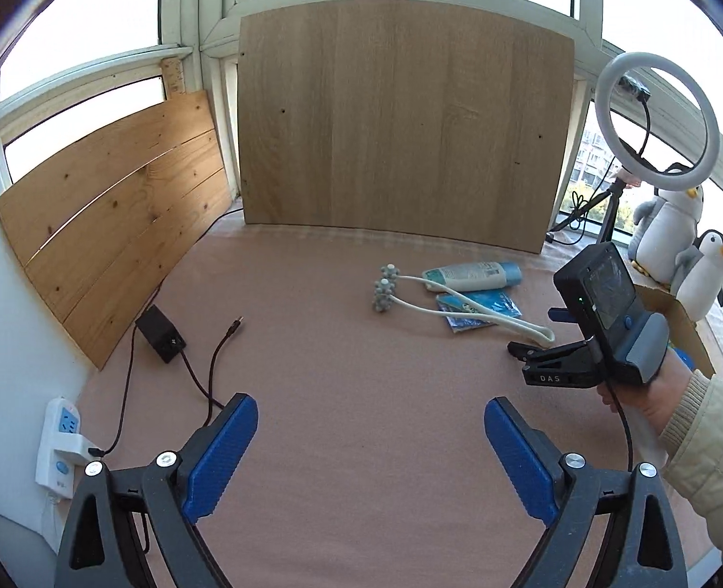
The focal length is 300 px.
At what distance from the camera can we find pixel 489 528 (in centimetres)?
17.7

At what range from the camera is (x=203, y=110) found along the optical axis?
44.0cm

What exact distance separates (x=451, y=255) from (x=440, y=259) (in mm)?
25

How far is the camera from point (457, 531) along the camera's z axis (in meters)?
0.179

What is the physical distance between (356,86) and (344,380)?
0.418 m

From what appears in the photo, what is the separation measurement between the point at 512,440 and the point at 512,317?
31.1cm

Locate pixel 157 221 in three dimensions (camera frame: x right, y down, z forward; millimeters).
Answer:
(-330, -122, 389)

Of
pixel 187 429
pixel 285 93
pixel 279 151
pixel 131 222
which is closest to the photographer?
pixel 187 429

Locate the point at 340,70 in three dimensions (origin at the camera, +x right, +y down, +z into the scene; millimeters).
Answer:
(-35, -349, 365)

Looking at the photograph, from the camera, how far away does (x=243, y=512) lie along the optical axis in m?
0.191

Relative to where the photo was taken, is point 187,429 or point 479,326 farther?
point 479,326

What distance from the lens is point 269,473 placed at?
22.1 centimetres

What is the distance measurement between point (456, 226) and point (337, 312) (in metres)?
0.260

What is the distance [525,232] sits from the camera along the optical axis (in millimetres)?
453

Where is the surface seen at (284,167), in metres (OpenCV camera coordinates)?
(-0.133, -0.218, 0.466)

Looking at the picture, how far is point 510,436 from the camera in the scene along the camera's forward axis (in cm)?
7.9

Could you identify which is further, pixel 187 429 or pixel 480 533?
pixel 187 429

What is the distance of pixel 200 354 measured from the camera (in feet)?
1.029

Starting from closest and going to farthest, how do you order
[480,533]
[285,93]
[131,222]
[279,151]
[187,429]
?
[480,533], [187,429], [131,222], [285,93], [279,151]

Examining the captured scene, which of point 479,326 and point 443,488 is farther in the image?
point 479,326

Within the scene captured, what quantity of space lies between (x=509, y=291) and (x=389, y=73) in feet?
1.231

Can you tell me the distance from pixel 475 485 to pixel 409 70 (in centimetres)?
52.8

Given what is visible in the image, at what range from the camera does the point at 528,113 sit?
1.138 ft
